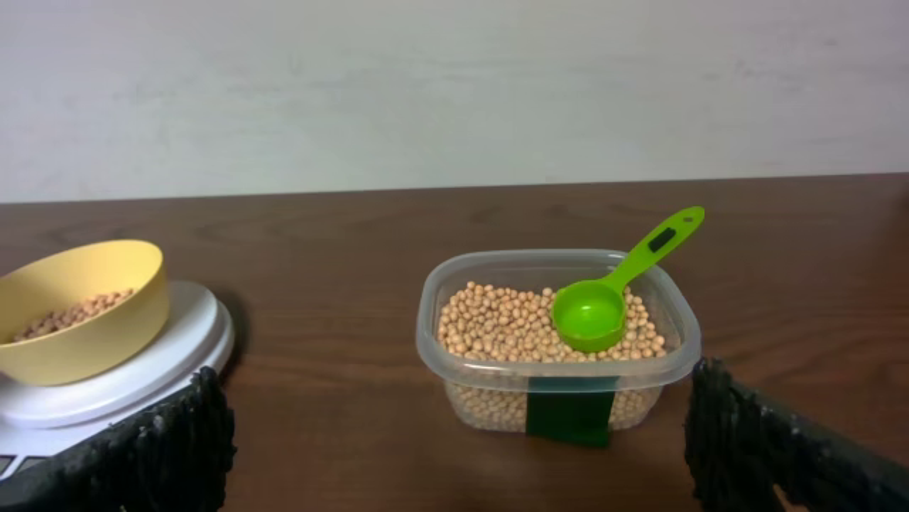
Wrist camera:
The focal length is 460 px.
Operator: Test item: indicate whether the green scoop at pixel (597,306) is located left or right of the gripper. Tell me briefly.
Robot: Right, that's it.
Operator: what's the forward distance to the green scoop at pixel (597,306) from the fingertips along the gripper's axis
Tell me briefly.
Robot: About 7.0 in, forward only.
